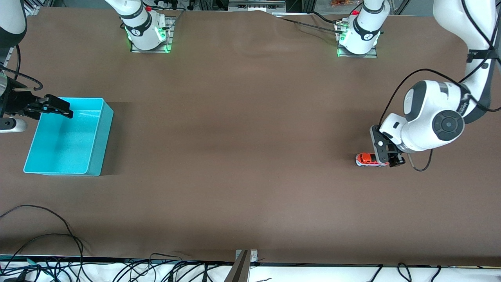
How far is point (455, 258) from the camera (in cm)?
96.0
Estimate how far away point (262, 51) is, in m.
1.240
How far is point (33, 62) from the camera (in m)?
1.244
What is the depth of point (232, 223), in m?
0.997
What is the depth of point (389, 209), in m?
1.017
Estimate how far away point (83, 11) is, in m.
1.331
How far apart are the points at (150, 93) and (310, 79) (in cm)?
74.8
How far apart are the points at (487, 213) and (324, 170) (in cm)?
66.1
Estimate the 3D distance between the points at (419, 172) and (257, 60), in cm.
85.8
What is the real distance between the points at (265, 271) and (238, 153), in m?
0.467
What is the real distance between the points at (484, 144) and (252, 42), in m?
1.132
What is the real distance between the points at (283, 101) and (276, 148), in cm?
22.7
